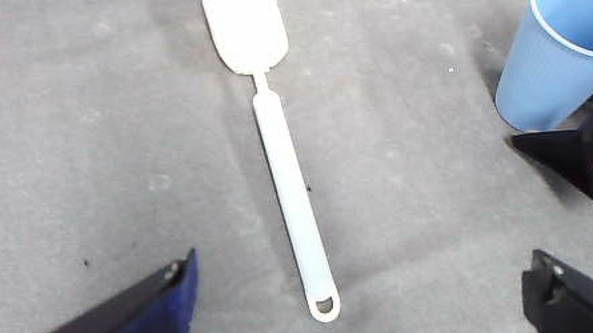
jaw tips to the cup located at (x=565, y=51) forward along the approach axis (mm) = 277
claw tip to the brush located at (x=271, y=129) distance (mm) = 295
side shift to align with the cup located at (x=565, y=51) (mm; use signs: + is right) = 131
